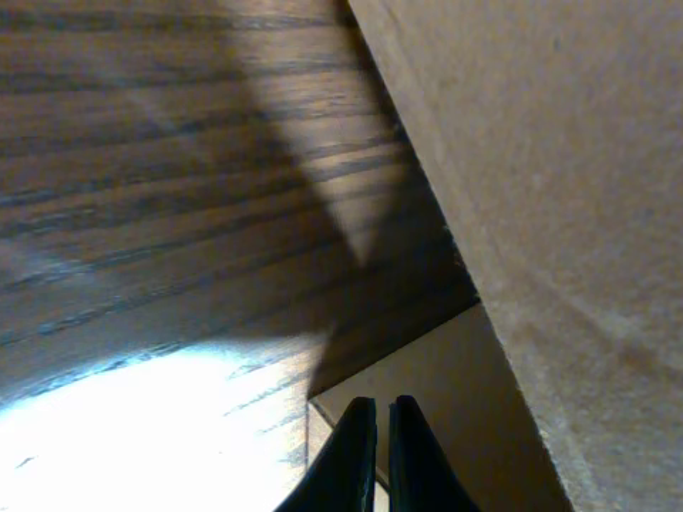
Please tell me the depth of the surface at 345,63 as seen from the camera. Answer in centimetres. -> about 7.6 centimetres
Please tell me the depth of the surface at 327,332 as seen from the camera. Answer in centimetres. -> about 10.8 centimetres
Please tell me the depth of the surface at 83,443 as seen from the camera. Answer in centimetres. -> about 8.1 centimetres
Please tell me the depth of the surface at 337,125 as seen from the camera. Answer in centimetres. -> about 8.2 centimetres
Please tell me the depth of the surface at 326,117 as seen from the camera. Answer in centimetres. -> about 7.9 centimetres
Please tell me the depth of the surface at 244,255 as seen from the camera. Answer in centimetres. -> about 8.3 centimetres
